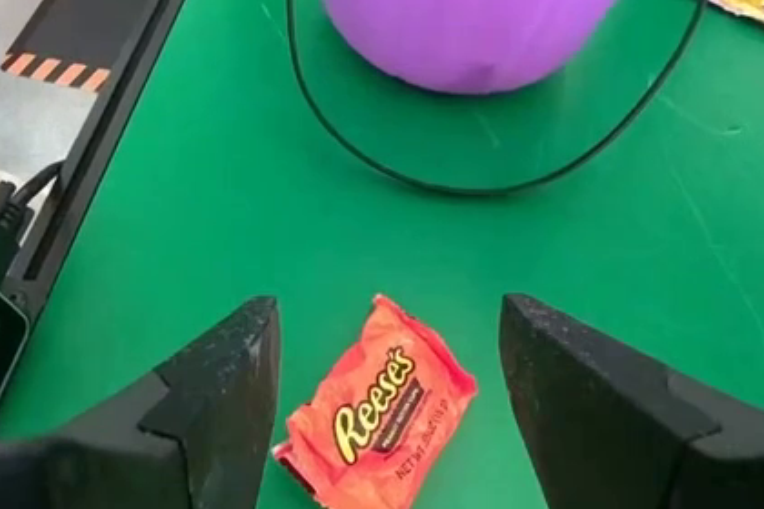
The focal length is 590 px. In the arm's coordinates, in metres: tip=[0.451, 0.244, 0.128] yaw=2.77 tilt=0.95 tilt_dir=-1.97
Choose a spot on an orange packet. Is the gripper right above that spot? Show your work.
Orange packet: at (371, 431)
Going straight down, the gripper lands at: (351, 458)
Gap right in the image ~ 0.007 m
Gap up in the image ~ 0.009 m
Image right, in the arm's axes = (cos(yaw), sin(yaw)) = (cos(2.77), sin(2.77)) = (-0.932, 0.363)
Image up, in the arm's axes = (-sin(yaw), cos(yaw)) = (-0.363, -0.932)
Move = gap right * image right + gap up * image up = 0.007 * (-0.932, 0.363) + 0.009 * (-0.363, -0.932) = (-0.010, -0.006) m
Target = tip + move = (0.451, 0.244) + (-0.010, -0.006) = (0.441, 0.238) m
Distance to move = sqrt((-0.010)**2 + (-0.006)**2) = 0.012 m
Lined up (within 0.02 m)? 0.012 < 0.02, so yes
